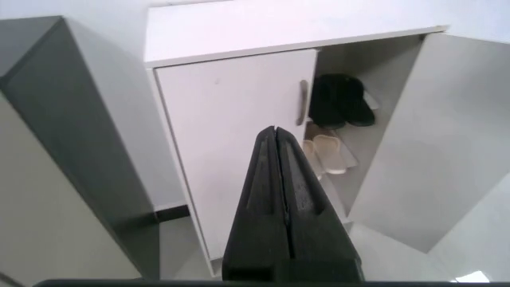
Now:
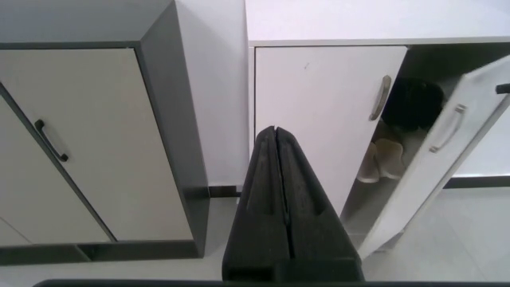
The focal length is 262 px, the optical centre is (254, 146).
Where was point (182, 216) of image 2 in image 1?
[122, 255]
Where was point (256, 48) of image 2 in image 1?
[155, 69]
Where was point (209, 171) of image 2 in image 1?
[153, 195]
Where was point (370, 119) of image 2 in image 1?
[297, 124]
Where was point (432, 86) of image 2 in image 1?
[354, 80]
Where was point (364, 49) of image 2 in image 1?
[273, 56]
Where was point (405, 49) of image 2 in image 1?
[314, 51]
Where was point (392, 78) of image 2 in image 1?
[309, 82]
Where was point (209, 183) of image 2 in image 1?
[155, 208]
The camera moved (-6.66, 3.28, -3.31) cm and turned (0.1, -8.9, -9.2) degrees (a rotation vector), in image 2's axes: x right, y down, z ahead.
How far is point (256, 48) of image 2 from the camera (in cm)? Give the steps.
Same point in image 1: (155, 69)
Lens distortion: small
Without the rotation = (155, 69) rotated by (-0.1, 8.9, 9.2) degrees = (212, 62)
Disparity in x = 212 - 256 = -44 px
Pixels from centre = 212 - 254 = -42 px
Depth = (focal length * move right - pixels from centre * move ahead) / disparity = (262 * (-6.66) - (-42) * (-3.31)) / (-44) = (-1744.92 - 139.02) / (-44) = -1883.94 / (-44) = 42.8 cm
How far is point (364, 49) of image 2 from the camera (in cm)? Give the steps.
Same point in image 1: (273, 56)
Lens distortion: small
Without the rotation = (273, 56) rotated by (-0.1, 8.9, 9.2) degrees = (329, 62)
Disparity in x = 329 - 364 = -35 px
Pixels from centre = 329 - 254 = 75 px
Depth = (focal length * move right - pixels from centre * move ahead) / disparity = (262 * (-6.66) - 75 * (-3.31)) / (-35) = (-1744.92 - (-248.25)) / (-35) = -1496.67 / (-35) = 42.8 cm
